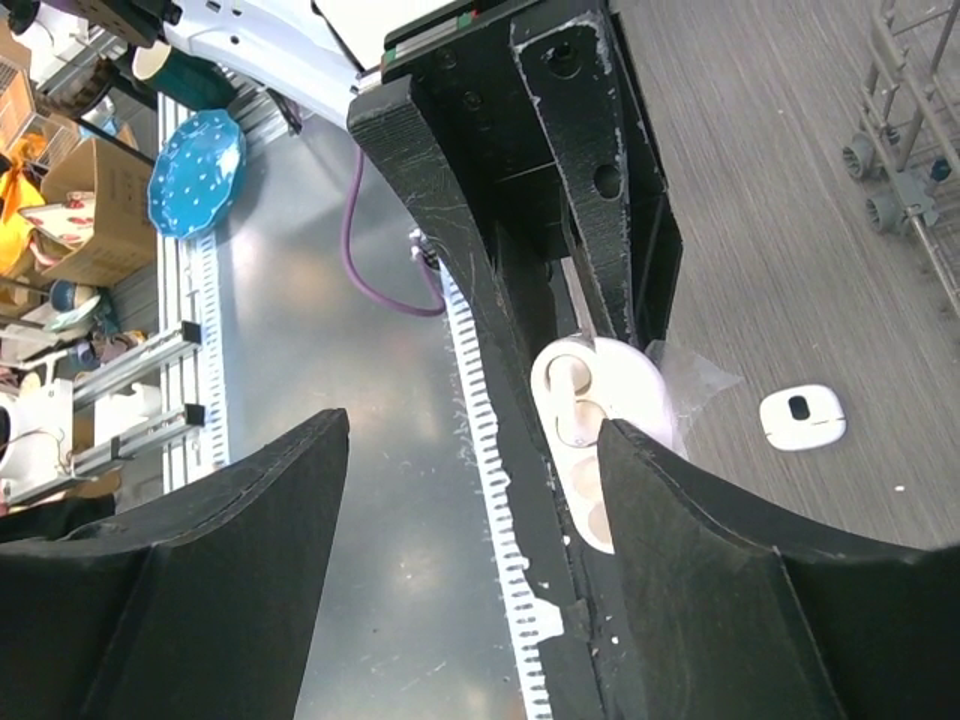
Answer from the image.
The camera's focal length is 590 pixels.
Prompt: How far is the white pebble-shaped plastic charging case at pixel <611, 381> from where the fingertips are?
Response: Roughly 4 centimeters.

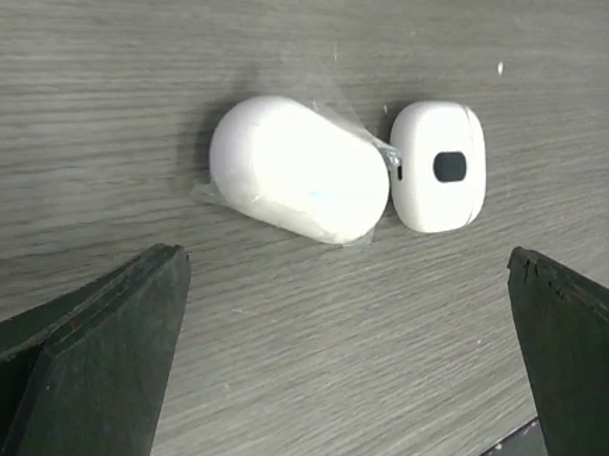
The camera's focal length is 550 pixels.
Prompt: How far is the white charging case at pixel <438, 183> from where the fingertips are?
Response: Roughly 7 centimeters.

